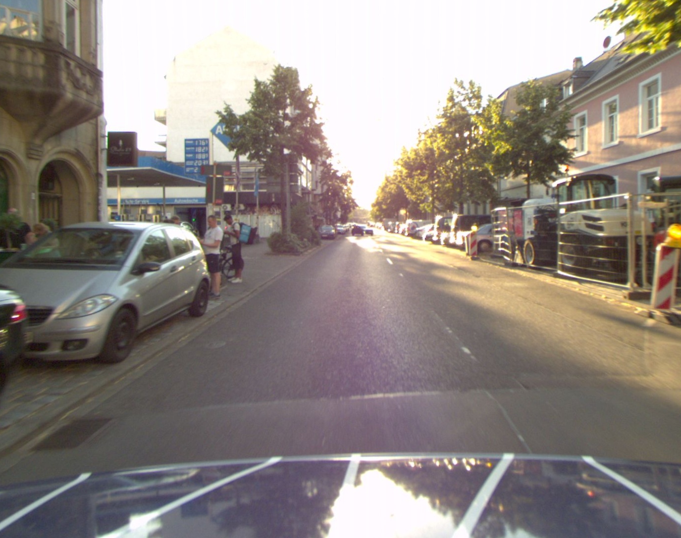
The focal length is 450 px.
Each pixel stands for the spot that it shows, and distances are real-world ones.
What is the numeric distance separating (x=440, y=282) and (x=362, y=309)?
407 centimetres

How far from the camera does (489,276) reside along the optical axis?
43.8 ft

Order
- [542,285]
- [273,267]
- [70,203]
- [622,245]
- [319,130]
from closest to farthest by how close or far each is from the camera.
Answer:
[622,245]
[542,285]
[70,203]
[273,267]
[319,130]

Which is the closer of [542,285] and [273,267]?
[542,285]

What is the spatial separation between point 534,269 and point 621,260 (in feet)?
8.23

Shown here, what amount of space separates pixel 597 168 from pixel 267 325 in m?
21.4

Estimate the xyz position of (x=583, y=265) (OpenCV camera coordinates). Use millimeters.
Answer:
(6281, -105, 11406)

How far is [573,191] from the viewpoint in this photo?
470 inches

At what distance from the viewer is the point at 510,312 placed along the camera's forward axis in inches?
323

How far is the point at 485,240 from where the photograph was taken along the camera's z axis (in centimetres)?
2177

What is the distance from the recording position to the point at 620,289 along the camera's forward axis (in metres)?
10.3

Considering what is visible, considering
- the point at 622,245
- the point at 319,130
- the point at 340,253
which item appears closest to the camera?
the point at 622,245

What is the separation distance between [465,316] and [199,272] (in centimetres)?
463

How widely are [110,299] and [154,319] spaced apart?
3.30 ft

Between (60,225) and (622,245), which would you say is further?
(60,225)

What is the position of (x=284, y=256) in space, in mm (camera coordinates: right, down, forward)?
(-2657, -656, 21866)

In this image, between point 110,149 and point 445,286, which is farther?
point 110,149

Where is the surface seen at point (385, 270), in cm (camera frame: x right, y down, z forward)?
(159, 4, 1558)

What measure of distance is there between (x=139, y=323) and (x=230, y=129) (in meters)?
16.8

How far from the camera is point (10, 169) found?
31.7 feet

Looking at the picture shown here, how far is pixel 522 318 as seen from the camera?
768 cm

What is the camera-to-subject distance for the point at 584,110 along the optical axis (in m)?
23.4

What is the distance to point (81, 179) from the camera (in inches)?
483
